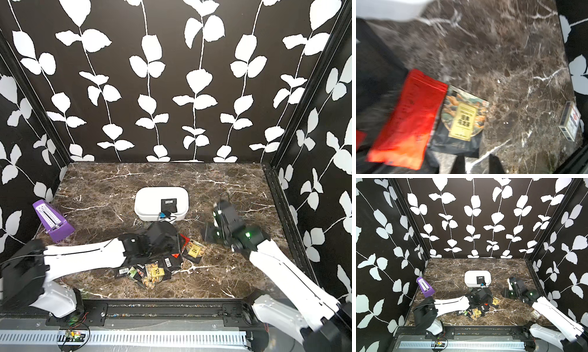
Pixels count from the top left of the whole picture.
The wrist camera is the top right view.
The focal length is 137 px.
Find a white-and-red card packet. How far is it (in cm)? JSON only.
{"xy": [569, 121], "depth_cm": 37.9}
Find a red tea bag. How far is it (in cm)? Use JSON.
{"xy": [409, 122], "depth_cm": 16.4}
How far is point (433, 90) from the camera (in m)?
0.194
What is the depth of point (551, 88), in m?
0.381
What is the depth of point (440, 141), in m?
0.198
